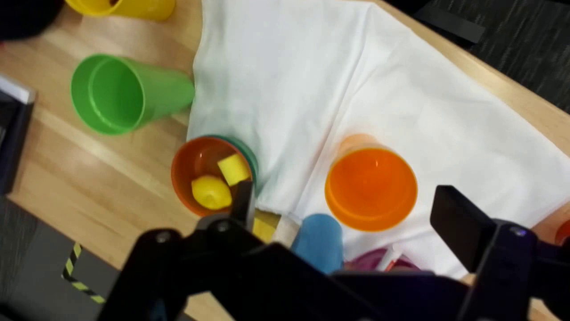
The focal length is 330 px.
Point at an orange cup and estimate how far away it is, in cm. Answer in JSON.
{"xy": [370, 190], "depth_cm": 35.4}
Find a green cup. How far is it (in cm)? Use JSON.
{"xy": [166, 91], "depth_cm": 39.2}
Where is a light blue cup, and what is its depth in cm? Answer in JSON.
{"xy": [318, 243], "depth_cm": 39.8}
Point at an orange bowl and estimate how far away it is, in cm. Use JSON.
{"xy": [185, 169], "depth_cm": 47.5}
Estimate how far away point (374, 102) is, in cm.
43.6
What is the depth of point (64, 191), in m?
0.563
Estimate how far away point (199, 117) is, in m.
0.486
